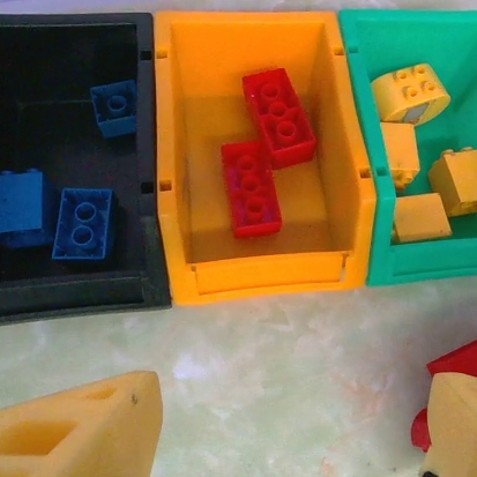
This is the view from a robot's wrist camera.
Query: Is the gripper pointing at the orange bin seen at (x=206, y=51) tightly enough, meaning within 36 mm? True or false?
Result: False.
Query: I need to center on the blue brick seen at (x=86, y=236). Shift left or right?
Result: left
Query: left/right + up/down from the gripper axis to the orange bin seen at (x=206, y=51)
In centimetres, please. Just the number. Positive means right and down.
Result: (-6.3, -2.5)
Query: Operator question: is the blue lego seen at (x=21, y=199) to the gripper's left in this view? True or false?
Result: True.
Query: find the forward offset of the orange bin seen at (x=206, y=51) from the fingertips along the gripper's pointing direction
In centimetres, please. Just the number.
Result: 25.8
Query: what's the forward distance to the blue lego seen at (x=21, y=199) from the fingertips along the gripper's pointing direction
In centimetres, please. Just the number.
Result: 18.0
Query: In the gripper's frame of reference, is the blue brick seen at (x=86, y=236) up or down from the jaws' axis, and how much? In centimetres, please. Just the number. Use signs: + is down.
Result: 7.7
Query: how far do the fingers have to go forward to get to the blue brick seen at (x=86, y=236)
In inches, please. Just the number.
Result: 7.1
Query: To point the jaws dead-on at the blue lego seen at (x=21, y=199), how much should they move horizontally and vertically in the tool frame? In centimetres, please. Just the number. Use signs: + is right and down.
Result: (-17.2, 5.0)
